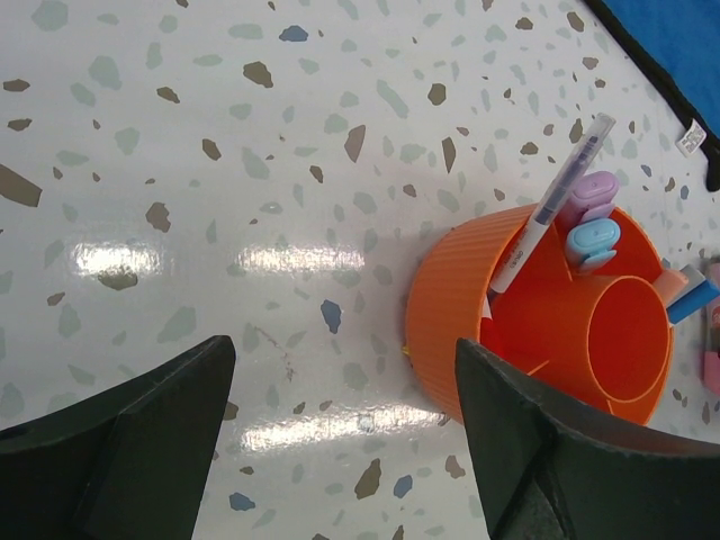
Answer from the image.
depth reading for the surface at (547,297) (inches) = 9
the surface at (38,414) distance from viewpoint (inches) = 8
range to the surface at (284,308) (inches) = 11
d(the surface at (38,414), the surface at (396,361)) (inches) = 8
the surface at (378,199) depth value (inches) = 12
the surface at (396,361) range from camera (inches) = 12
the surface at (467,104) vs the surface at (286,241) farther = surface at (467,104)
